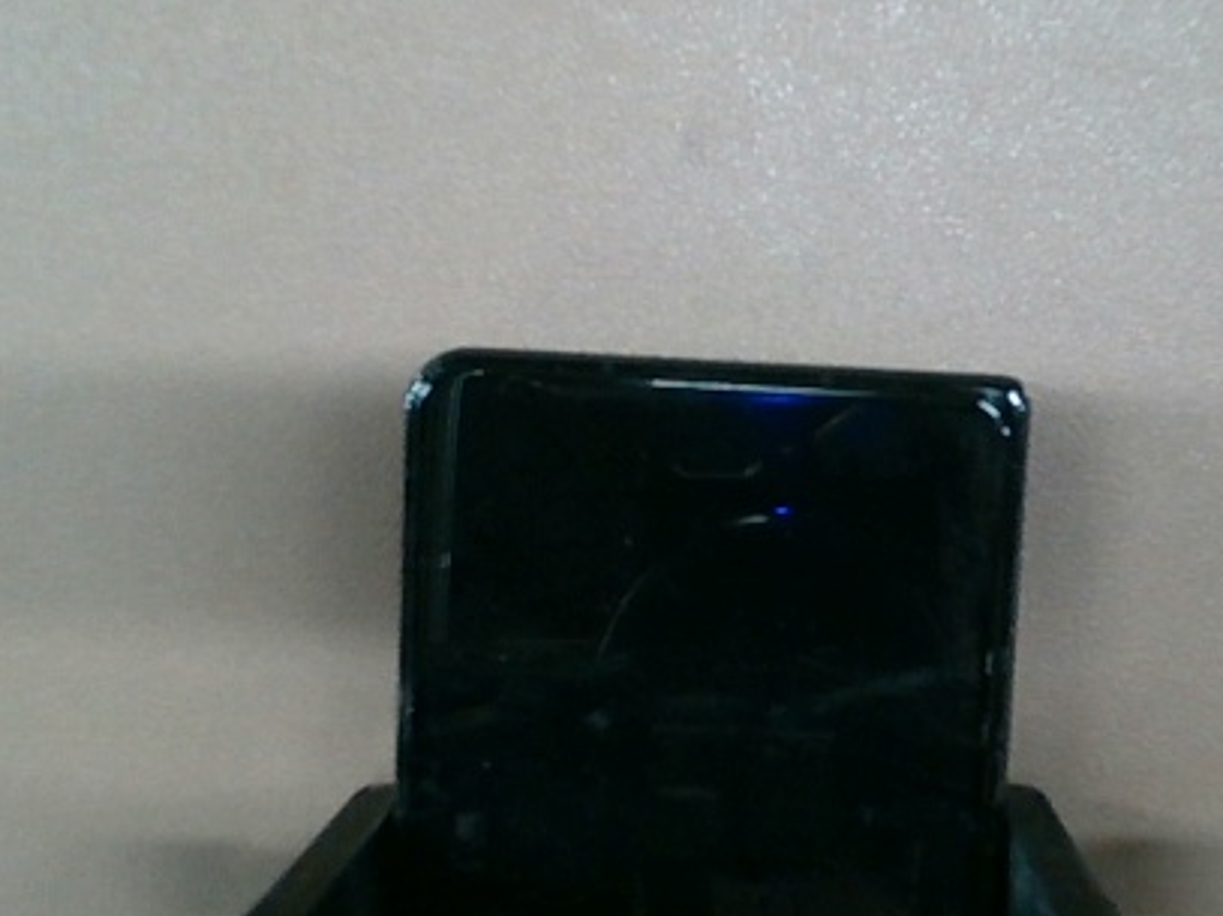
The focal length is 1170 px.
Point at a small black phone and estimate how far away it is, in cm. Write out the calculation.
Location: (713, 593)
Edge pixels: (400, 718), (1004, 741)
Size in the image = √((1004 - 400)² + (741 - 718)²) = 604 px
Physical size ≈ 6.8 cm
Depth = focal length × physical size / size in the image = 1170 × 6.8 / 604 = 13.2 cm
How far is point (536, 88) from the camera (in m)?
0.138
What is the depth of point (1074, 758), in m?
0.143
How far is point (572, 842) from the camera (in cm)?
13.2
